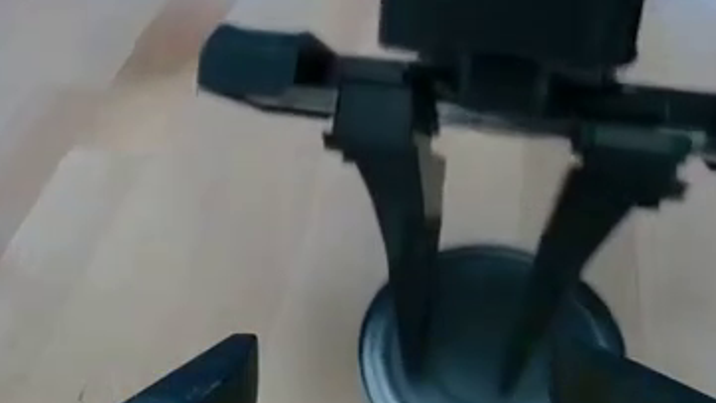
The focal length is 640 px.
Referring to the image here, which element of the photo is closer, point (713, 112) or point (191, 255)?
point (713, 112)

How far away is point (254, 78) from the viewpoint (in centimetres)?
19.6

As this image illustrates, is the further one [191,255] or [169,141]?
[169,141]

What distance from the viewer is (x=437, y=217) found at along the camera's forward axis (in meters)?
0.213

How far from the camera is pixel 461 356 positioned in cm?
21.6

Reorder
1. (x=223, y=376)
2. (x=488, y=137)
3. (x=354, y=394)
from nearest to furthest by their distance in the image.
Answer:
(x=223, y=376)
(x=354, y=394)
(x=488, y=137)

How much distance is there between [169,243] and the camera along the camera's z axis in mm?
289

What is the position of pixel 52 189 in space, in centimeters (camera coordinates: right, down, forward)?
(-15.5, -0.6, 31.9)

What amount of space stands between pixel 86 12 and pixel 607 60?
15.20 inches

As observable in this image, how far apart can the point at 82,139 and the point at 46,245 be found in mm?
73

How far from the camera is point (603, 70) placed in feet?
0.445

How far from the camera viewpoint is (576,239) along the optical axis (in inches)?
7.37

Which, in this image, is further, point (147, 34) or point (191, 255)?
point (147, 34)

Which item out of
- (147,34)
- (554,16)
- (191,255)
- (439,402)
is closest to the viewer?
(554,16)

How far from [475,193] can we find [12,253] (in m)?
0.217

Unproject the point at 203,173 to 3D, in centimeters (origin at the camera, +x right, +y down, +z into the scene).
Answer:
(-7.7, -1.3, 31.8)

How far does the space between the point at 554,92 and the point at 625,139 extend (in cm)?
2.2

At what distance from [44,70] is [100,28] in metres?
0.048

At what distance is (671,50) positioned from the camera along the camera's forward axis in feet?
1.162

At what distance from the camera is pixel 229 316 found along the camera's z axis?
10.21 inches

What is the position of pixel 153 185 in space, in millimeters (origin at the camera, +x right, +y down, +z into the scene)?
(-101, -7, 315)

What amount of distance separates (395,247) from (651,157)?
7.6 cm

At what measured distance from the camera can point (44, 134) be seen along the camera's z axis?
1.146 ft
